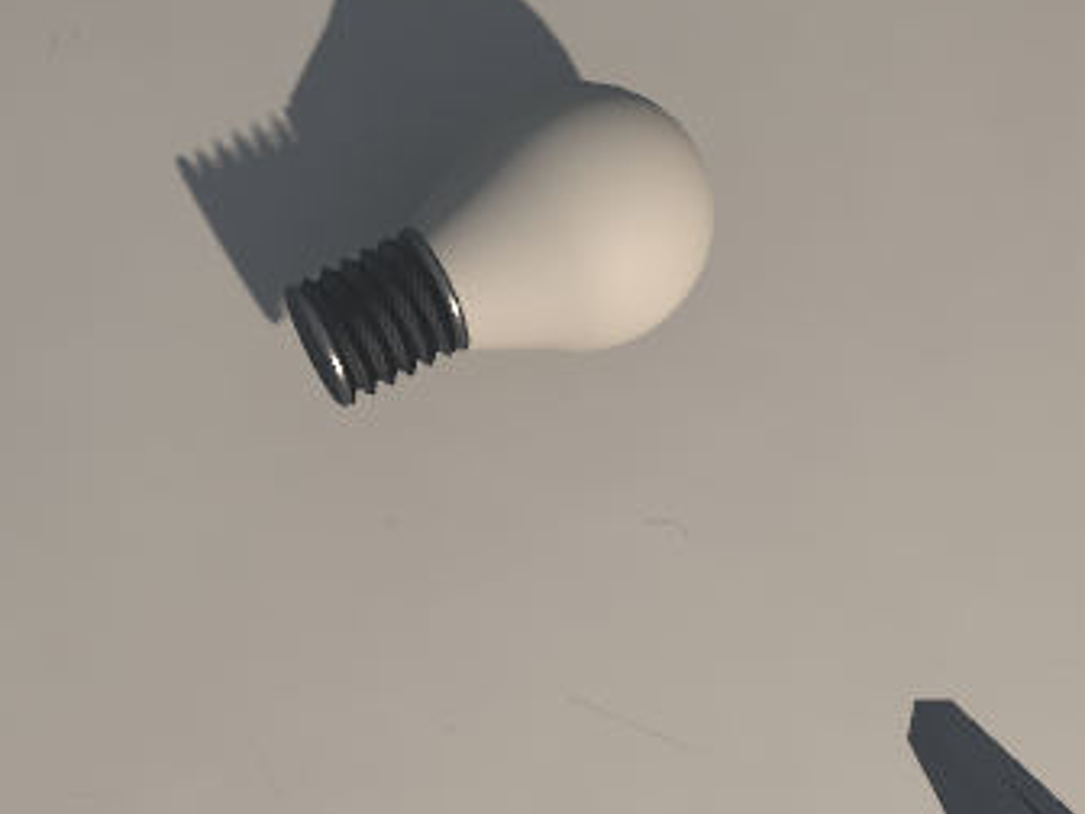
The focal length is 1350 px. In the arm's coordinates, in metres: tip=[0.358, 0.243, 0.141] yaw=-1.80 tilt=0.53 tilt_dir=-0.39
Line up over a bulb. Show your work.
Bulb: pixel (524, 243)
Spot straight below the gripper: (298, 648)
Gap right in the picture ~ 0.038 m
Gap up in the picture ~ 0.072 m
Picture right, in the arm's axes = (cos(yaw), sin(yaw)) = (cos(-1.80), sin(-1.80)) = (-0.227, -0.974)
Picture up, in the arm's axes = (-sin(yaw), cos(yaw)) = (0.974, -0.227)
Move = gap right * picture right + gap up * picture up = 0.038 * (-0.227, -0.974) + 0.072 * (0.974, -0.227) = (0.062, -0.053) m
New position = tip + move = (0.358, 0.243) + (0.062, -0.053) = (0.420, 0.190) m
Length of the move = sqrt(0.062**2 + (-0.053)**2) = 0.082 m
Lined up to begin with (within 0.02 m)? 0.082 >= 0.02, so no
